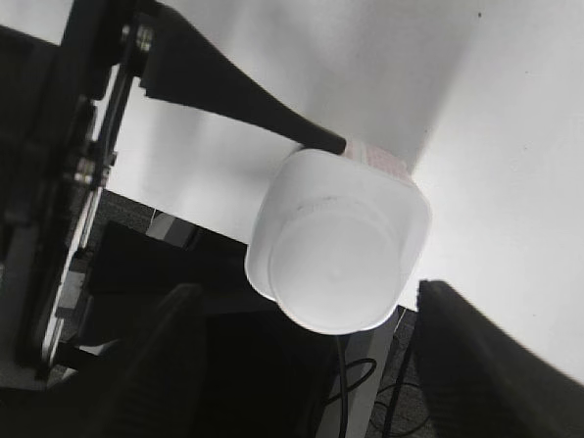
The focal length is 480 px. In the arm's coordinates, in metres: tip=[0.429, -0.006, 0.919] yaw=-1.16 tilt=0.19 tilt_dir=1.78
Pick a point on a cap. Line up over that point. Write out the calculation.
Cap: at (337, 259)
Going straight down, the gripper lands at: (323, 276)
Gap right in the image ≈ 0.003 m
Gap up in the image ≈ 0.005 m
Image right, in the arm's axes = (cos(yaw), sin(yaw)) = (cos(-1.16), sin(-1.16)) = (0.399, -0.917)
Image up, in the arm's axes = (-sin(yaw), cos(yaw)) = (0.917, 0.399)
Move = gap right × image right + gap up × image up = 0.003 × (0.399, -0.917) + 0.005 × (0.917, 0.399) = (0.006, -0.001) m
Goal = tip + move = (0.429, -0.006) + (0.006, -0.001) = (0.435, -0.007) m
Length of the move = √(0.006² + (-0.001)²) = 0.006 m
Lined up to begin with (within 0.02 m)? 0.006 < 0.02, so yes
